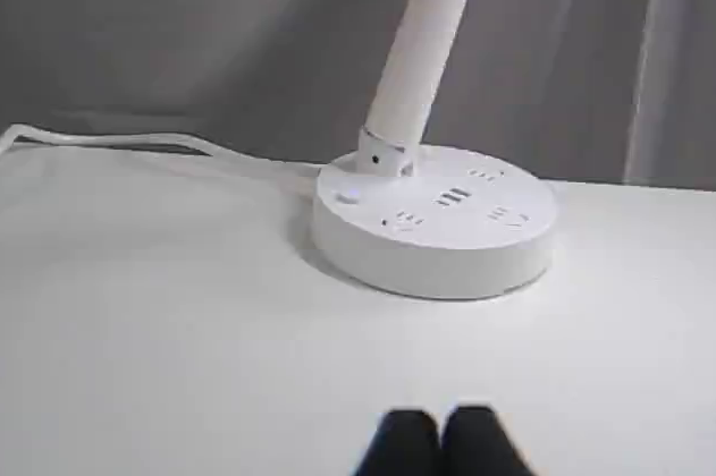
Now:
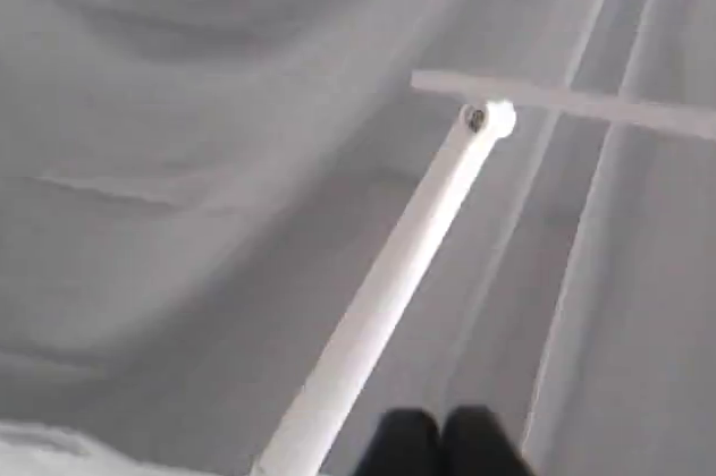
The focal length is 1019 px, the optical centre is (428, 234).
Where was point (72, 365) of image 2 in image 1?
[174, 112]
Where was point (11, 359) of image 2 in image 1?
[116, 114]
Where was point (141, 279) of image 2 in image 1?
[222, 15]
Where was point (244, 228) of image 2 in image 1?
out of view
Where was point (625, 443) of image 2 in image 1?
out of view
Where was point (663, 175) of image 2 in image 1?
out of view
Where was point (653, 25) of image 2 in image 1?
out of view
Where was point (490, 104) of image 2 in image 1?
out of view
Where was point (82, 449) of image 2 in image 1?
[192, 149]
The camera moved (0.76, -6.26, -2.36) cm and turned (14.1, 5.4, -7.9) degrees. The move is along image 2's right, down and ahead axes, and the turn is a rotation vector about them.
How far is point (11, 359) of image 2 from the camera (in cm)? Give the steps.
In image 1: (116, 114)
Lens distortion: small
Corrected for the turn = (116, 114) rotated by (-14.1, -5.4, 7.9) degrees = (12, 316)
Disparity in y = 316 − 359 = -43 px
Pixels from centre = 316 − 234 = 82 px
Depth = (focal length × move down − pixels from centre × move ahead) / disparity = (1019 × (-6.26) − 82 × (-2.36)) / (-43) = (-6378.94 − (-193.52)) / (-43) = -6185.42 / (-43) = 143.8 cm
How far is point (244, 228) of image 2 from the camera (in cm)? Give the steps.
In image 1: out of view, so can't triangulate
Depth by eye ≈ 144.8 cm
